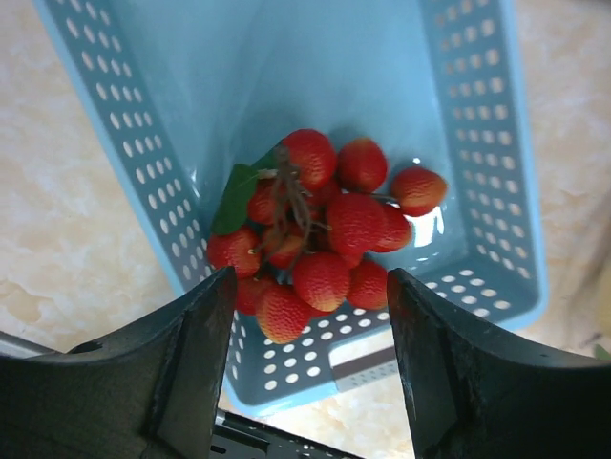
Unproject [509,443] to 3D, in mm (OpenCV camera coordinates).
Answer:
(34, 36, 63)

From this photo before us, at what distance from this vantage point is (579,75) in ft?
0.91

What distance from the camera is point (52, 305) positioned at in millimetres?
284

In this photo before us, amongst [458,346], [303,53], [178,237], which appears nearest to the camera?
[458,346]

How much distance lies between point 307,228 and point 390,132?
105mm

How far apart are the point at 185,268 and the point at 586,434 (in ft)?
0.66

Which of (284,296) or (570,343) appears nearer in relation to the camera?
(284,296)

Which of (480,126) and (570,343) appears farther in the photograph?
(570,343)

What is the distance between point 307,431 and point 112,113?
0.31 m

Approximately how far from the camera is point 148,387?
7.1cm

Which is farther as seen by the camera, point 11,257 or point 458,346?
point 11,257

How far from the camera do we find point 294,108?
0.26 m

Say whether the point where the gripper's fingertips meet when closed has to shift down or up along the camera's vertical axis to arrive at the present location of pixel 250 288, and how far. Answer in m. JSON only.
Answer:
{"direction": "down", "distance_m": 0.021}

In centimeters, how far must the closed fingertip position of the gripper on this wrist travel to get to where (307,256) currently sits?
7.8

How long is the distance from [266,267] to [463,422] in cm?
20.6

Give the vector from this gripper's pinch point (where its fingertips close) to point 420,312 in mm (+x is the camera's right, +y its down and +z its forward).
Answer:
(30, 4, -46)

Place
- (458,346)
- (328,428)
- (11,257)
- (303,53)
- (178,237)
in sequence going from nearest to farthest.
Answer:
(458,346) < (178,237) < (303,53) < (11,257) < (328,428)

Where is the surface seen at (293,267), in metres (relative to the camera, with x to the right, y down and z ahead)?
(-0.010, 0.023, 0.233)

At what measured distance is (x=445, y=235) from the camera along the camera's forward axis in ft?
0.98

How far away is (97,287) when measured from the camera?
0.932 ft

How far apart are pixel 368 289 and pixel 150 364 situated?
20.8cm

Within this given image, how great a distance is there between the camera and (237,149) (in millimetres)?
263

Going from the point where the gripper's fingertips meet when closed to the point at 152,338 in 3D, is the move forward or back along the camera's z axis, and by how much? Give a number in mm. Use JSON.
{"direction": "back", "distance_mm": 68}

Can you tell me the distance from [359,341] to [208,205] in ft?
0.47

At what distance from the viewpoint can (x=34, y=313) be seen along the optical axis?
284mm

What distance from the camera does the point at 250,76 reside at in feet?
0.82

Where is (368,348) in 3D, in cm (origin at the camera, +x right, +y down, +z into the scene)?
(3.8, 7.8, 24.7)
